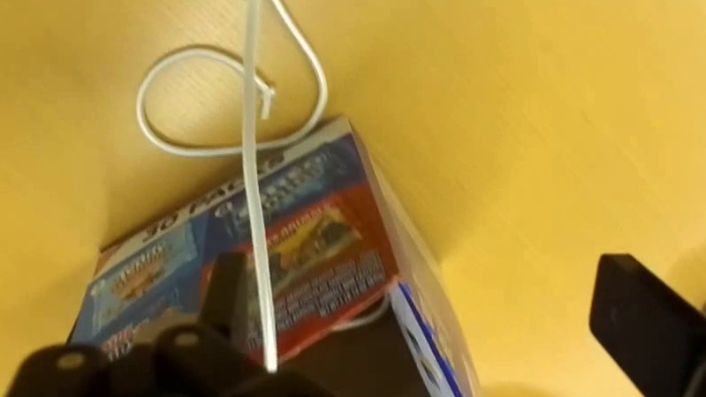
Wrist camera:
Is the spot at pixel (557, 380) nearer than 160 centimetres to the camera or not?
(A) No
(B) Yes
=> B
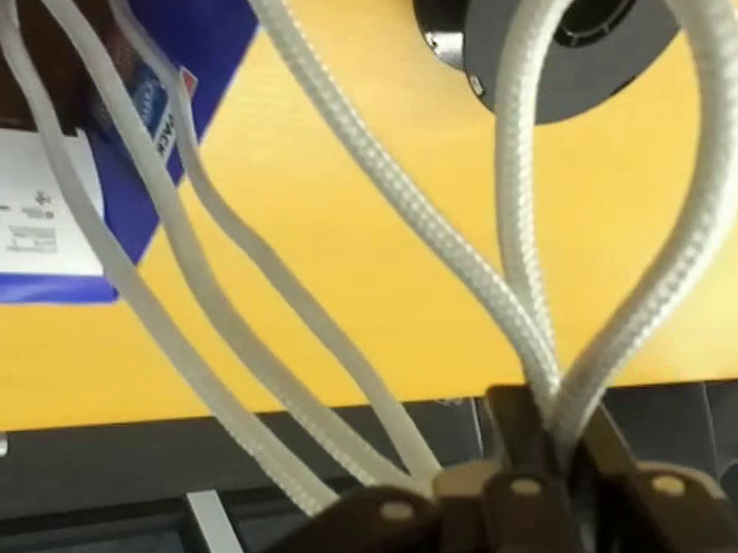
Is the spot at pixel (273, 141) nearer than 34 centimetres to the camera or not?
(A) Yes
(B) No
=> B
